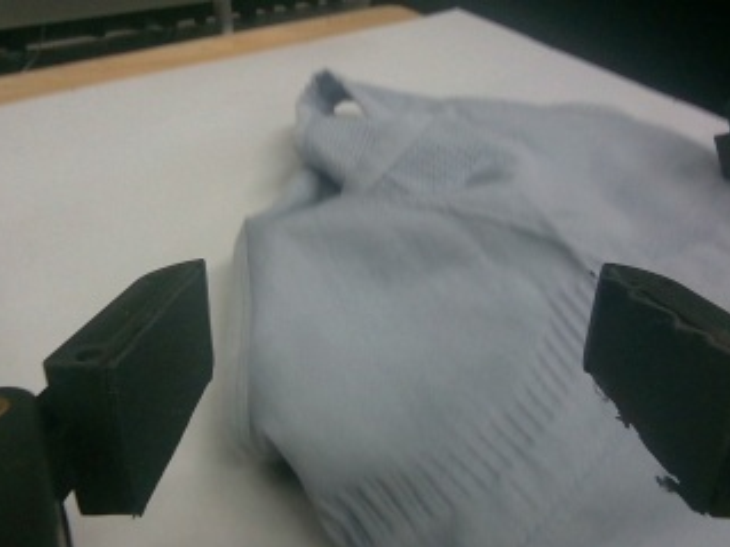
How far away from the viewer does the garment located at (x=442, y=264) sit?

About 19.1 centimetres.

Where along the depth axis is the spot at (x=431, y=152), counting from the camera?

About 22.7 centimetres.

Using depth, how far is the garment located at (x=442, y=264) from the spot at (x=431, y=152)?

About 6.3 centimetres.

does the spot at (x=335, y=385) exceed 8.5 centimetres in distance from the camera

Yes.

